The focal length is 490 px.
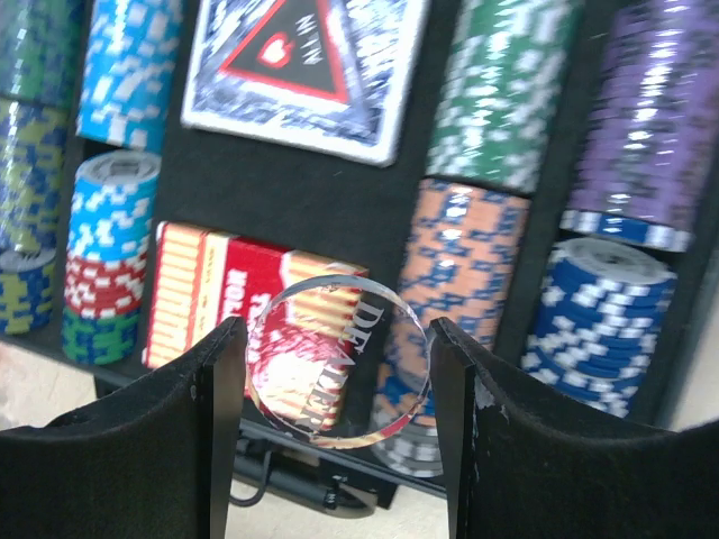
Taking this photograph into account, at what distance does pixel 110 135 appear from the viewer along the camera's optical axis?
0.649 ft

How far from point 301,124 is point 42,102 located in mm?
123

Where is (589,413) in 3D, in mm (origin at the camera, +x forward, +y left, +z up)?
(77, -36, -23)

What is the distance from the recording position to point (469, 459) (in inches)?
3.89

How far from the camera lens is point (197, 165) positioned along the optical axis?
0.207 metres

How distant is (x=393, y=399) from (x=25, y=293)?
18.4cm

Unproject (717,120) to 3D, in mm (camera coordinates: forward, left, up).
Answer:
(155, -112, 47)

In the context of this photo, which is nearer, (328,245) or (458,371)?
(458,371)

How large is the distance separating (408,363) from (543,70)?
10.9 centimetres

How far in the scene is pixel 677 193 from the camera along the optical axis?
6.09 inches

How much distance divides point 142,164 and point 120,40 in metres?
0.052

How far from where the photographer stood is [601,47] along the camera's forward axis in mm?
168

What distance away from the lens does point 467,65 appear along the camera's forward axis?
0.167m

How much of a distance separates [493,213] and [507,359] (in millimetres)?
57

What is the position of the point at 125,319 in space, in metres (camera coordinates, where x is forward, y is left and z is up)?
(0.220, 0.108, -0.023)

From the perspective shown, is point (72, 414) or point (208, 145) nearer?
point (72, 414)

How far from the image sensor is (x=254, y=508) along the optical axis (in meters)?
0.280

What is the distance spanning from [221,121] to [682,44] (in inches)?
6.30

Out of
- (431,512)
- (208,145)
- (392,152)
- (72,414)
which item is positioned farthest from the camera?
(431,512)

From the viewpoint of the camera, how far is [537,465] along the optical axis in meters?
0.064

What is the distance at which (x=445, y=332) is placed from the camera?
0.127 m

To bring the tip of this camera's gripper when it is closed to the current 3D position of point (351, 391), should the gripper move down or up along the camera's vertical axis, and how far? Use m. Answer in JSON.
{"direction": "down", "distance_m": 0.032}

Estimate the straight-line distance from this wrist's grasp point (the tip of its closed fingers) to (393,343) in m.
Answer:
0.039

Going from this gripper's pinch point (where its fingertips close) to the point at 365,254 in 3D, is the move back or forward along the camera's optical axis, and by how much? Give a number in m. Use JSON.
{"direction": "forward", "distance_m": 0.045}

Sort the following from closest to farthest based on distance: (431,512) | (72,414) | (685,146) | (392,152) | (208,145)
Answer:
(72,414), (685,146), (392,152), (208,145), (431,512)

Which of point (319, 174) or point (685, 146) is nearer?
point (685, 146)

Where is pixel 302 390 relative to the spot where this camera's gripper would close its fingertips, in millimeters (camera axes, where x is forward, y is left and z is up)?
(27, 15, -26)
